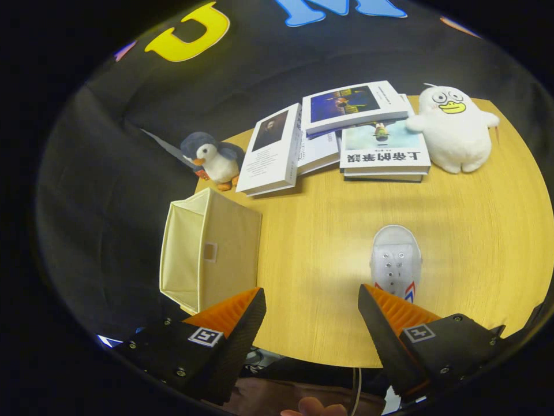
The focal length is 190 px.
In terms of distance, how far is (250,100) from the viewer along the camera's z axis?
605 mm

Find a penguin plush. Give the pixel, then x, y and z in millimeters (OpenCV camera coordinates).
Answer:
(213, 159), at (-184, -157, 505)

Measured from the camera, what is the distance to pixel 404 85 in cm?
36.1

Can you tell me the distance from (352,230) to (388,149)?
0.194 metres

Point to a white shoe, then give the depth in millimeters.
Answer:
[396,261], 243 millimeters

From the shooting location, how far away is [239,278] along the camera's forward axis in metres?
0.387

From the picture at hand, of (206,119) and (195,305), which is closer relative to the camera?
(195,305)

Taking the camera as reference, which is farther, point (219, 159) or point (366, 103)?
point (219, 159)

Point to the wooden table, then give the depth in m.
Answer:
[473,242], 0.199 m

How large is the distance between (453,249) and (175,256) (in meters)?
0.626

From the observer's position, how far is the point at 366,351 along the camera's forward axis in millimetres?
238

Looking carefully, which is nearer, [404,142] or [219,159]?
[404,142]

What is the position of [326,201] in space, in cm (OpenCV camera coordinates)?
(10.7, -1.6, 40.5)

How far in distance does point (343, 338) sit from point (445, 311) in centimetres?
21.6

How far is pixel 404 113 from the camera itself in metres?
0.274

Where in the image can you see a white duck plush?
(456,130)

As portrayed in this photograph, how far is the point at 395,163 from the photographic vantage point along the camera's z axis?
0.903ft

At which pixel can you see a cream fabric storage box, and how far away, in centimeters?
[212, 252], 33.7 centimeters

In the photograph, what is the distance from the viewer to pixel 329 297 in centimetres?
32.9

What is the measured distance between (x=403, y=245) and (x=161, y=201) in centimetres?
111.2

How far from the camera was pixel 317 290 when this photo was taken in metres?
0.349

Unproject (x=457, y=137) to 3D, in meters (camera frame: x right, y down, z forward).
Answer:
(0.286, -0.144, 0.183)
